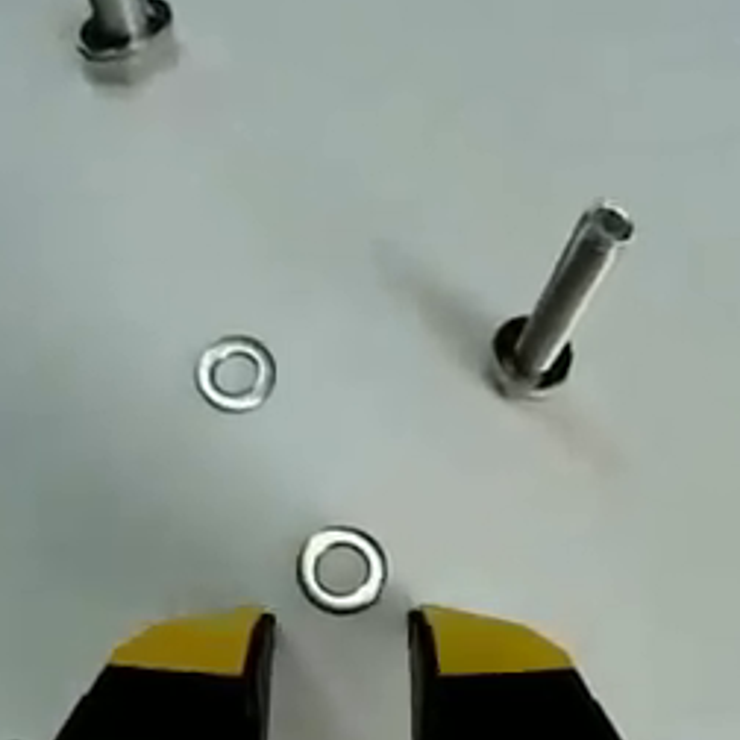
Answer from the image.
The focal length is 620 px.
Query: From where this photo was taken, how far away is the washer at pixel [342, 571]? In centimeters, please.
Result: 12.8 centimeters
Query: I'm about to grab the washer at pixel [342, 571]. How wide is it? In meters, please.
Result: 0.020 meters
